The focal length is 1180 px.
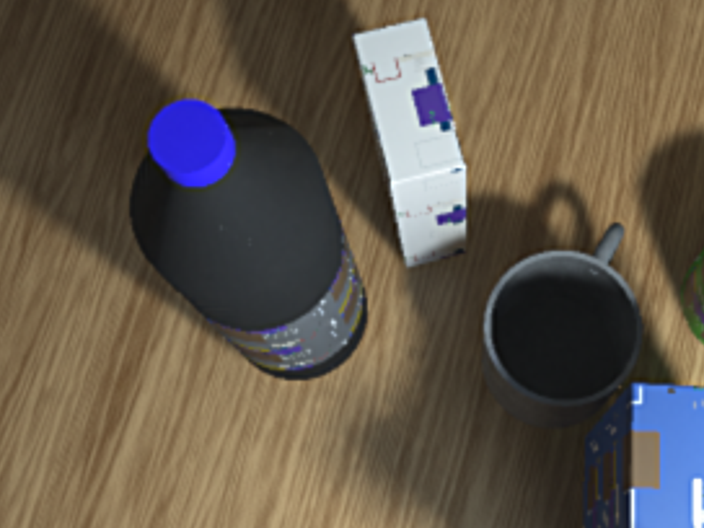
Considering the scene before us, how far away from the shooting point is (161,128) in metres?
0.454

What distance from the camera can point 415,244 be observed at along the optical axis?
0.706 metres

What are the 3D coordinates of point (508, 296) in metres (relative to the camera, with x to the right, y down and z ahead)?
(0.092, 0.019, 0.690)

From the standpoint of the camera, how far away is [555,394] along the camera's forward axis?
0.719 metres

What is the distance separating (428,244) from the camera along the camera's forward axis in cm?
71.2

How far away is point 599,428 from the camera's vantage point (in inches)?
25.03

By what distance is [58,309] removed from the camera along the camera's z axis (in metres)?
0.767

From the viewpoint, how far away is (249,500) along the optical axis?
72.4 cm

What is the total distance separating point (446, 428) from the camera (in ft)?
2.375

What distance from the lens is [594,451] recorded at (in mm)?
658
